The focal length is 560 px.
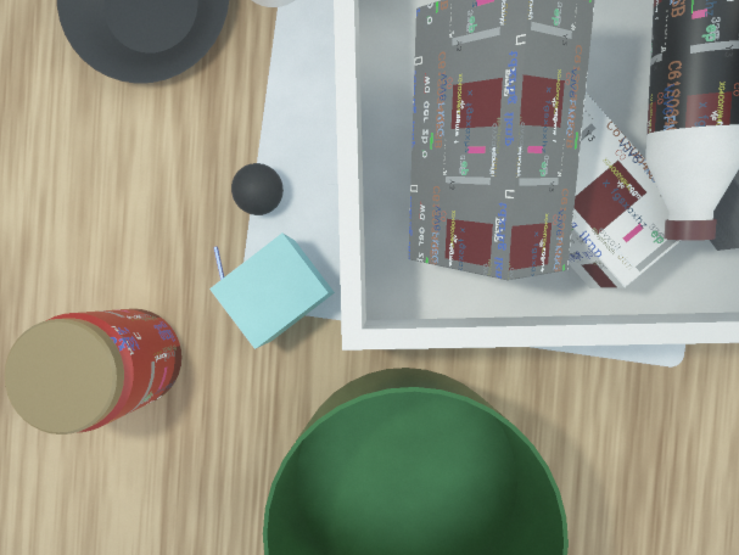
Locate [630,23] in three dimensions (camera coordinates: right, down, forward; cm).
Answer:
(21.6, -21.0, 48.1)

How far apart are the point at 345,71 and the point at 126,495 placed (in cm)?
40.1

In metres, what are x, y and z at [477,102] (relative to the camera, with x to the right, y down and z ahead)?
(0.067, -0.108, 0.352)

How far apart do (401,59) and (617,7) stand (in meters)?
0.18

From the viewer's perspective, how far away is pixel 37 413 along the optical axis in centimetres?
36.4

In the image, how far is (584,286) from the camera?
47.6 centimetres

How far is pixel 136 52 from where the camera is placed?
0.49m

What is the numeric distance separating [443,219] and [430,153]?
46 millimetres

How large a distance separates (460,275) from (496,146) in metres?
0.15

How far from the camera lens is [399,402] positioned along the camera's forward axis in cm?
47.6

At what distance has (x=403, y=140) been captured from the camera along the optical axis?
0.48 meters

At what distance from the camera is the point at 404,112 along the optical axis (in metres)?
0.48

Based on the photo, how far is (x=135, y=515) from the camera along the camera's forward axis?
482 mm

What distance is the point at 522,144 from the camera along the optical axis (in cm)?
33.4

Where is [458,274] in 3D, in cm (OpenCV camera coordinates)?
(7.5, -0.2, 47.9)

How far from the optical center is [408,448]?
1.558 feet

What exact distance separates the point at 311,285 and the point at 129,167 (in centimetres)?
20.8

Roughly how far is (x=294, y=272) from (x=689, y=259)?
12.87 inches
